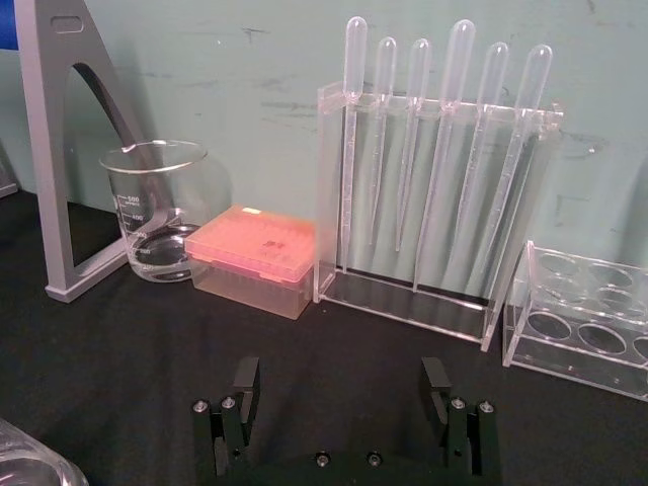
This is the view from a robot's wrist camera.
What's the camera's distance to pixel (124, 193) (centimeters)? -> 34.2
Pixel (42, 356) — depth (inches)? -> 12.0
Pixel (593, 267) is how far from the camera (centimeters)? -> 31.4
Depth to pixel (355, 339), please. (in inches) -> 13.0
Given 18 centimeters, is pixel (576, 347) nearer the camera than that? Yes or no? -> No.
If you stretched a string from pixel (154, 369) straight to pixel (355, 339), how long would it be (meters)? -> 0.158
